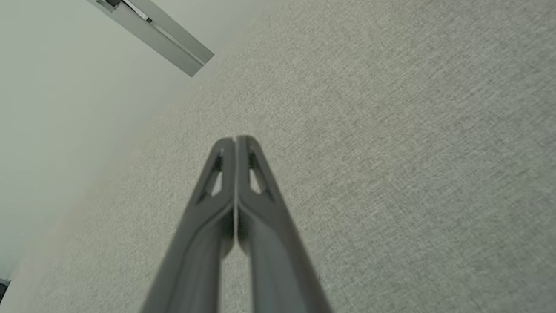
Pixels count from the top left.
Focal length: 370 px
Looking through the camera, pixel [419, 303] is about 0.166 meters away.
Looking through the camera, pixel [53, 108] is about 0.769 meters away.
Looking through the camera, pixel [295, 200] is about 0.228 meters away.
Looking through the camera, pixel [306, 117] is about 0.256 meters away.
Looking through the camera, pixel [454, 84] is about 0.197 meters away.
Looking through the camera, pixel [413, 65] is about 0.219 meters away.
